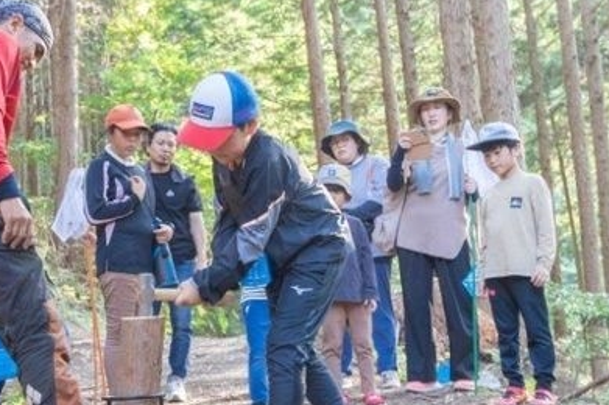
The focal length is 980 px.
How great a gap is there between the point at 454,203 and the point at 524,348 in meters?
5.21

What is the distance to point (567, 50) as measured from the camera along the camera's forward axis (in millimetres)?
21909

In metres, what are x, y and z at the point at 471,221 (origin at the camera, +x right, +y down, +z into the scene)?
(1.24, 0.14, 7.40)

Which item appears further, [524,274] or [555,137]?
[555,137]

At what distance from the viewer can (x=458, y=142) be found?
755 centimetres

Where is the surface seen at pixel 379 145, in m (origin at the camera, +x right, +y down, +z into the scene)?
(2.39, -1.83, 31.61)

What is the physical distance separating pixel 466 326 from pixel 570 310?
8.61 feet

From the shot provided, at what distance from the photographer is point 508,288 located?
6.78 m

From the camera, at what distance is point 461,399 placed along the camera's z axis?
23.7ft

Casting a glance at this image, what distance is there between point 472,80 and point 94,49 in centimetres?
1862

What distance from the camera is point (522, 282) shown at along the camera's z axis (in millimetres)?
6691

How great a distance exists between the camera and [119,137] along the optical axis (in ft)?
22.5

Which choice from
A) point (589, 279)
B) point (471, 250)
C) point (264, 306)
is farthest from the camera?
point (589, 279)

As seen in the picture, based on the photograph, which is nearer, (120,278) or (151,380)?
(151,380)

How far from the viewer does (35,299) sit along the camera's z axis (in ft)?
13.9

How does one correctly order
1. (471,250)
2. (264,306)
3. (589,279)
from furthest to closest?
(589,279) → (471,250) → (264,306)

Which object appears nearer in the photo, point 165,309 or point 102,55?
point 165,309

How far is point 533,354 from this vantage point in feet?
22.1

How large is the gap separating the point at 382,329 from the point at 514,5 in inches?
892

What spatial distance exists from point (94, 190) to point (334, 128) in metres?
2.18

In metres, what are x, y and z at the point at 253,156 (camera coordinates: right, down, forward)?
(-0.24, -0.22, 4.60)

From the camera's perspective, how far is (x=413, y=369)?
760cm

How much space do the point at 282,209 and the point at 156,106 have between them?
1919 centimetres
